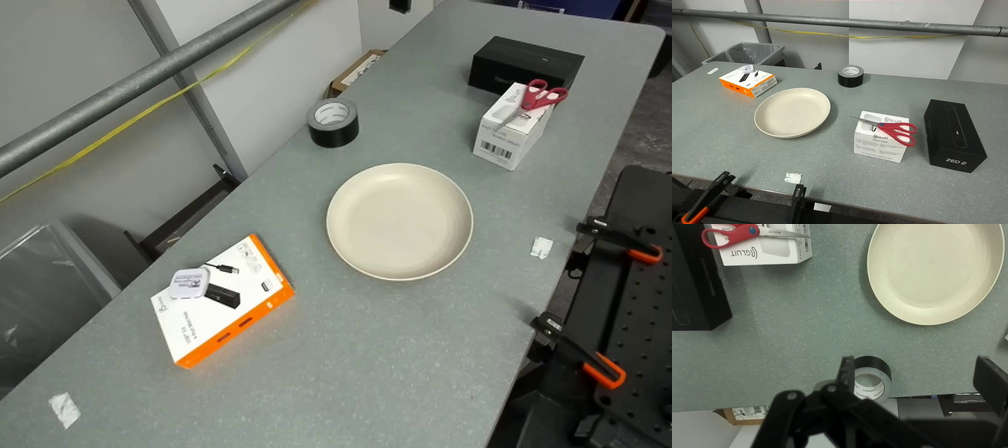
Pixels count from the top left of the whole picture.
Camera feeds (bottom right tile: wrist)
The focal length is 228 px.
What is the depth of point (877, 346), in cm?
55.3
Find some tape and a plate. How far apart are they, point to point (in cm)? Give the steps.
Tape: pixel (874, 363), depth ≈ 53.8 cm
Plate: pixel (933, 270), depth ≈ 46.3 cm
Difference across the image ≈ 23.0 cm
Depth difference = 53.8 - 46.3 = 7.5 cm
Straight-line distance = sqrt(difference across the image^2 + depth difference^2) = sqrt(23.0^2 + 7.5^2) = 24.2 cm
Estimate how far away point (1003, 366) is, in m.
0.563
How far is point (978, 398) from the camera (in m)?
0.635
